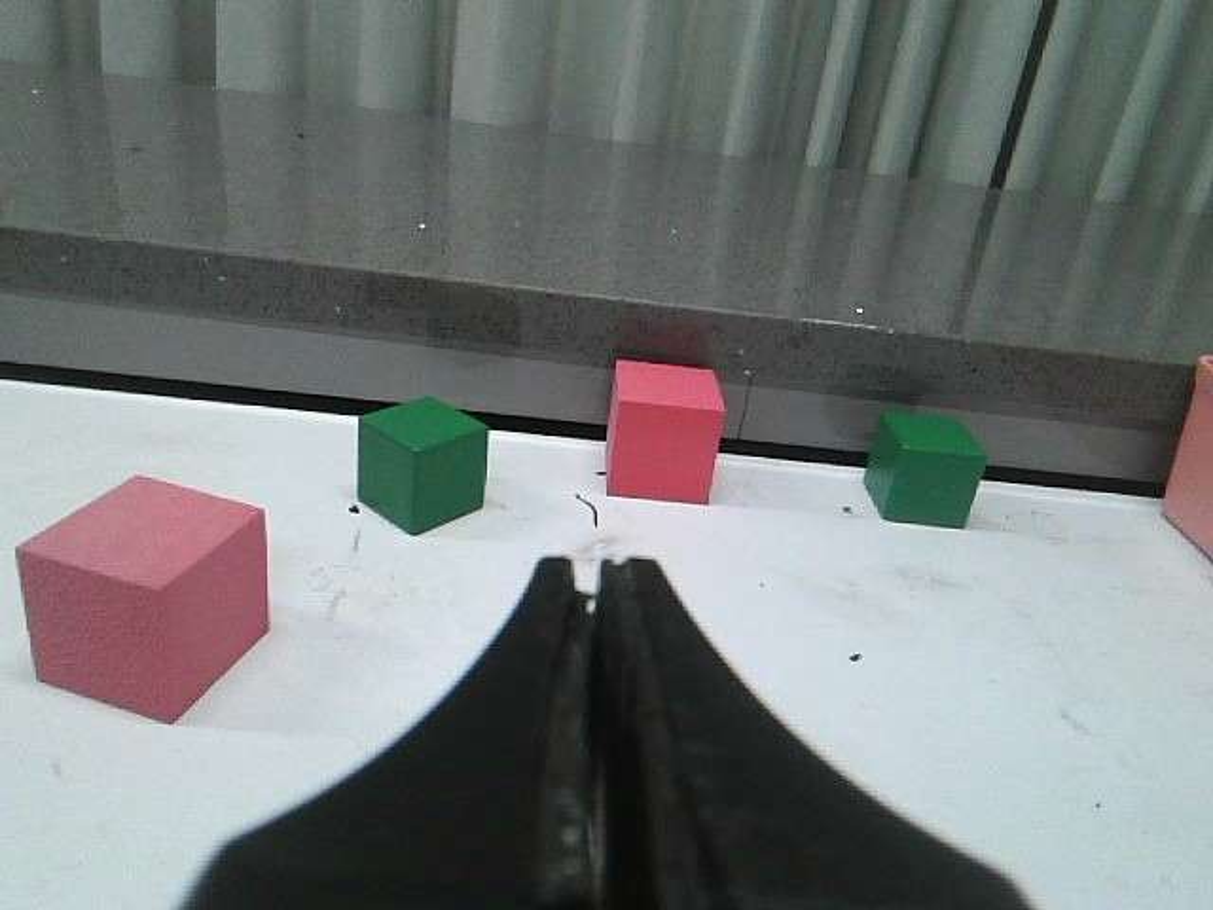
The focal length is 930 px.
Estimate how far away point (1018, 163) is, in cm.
114.9
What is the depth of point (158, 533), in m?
0.341
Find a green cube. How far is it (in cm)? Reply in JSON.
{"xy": [423, 454], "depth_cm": 44.9}
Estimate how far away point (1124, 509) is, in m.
0.585
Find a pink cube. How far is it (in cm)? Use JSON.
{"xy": [144, 592], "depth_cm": 31.4}
